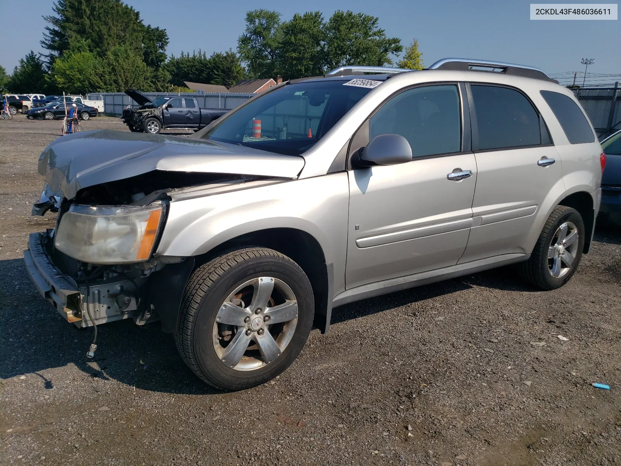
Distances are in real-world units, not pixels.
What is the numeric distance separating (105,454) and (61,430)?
337 millimetres

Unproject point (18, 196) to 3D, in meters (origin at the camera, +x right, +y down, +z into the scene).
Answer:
(-4.56, -0.57, 8.10)

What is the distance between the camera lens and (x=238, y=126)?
13.4ft

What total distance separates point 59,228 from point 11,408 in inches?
39.0

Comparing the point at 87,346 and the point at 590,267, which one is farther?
the point at 590,267

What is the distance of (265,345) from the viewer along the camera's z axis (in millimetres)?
2949

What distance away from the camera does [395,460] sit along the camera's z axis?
96.0 inches

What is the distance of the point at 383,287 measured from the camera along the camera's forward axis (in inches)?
139

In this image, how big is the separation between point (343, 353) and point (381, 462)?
111 cm

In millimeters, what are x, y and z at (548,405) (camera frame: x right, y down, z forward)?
(1344, 975, 2936)

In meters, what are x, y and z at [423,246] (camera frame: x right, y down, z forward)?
(0.78, 0.09, 3.61)

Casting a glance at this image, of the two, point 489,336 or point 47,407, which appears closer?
point 47,407

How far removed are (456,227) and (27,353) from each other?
3001 mm

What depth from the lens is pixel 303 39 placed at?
245 feet

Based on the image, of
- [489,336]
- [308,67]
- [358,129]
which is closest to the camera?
[358,129]

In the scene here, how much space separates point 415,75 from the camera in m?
3.61

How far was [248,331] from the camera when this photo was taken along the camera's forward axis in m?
2.90

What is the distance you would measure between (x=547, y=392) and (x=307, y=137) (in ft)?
7.08

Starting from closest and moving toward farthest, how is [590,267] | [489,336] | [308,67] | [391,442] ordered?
[391,442], [489,336], [590,267], [308,67]

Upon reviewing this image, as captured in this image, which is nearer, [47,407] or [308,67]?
[47,407]

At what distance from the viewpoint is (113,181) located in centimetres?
263

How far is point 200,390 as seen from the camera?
2.99 m

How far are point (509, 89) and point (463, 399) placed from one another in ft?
8.46
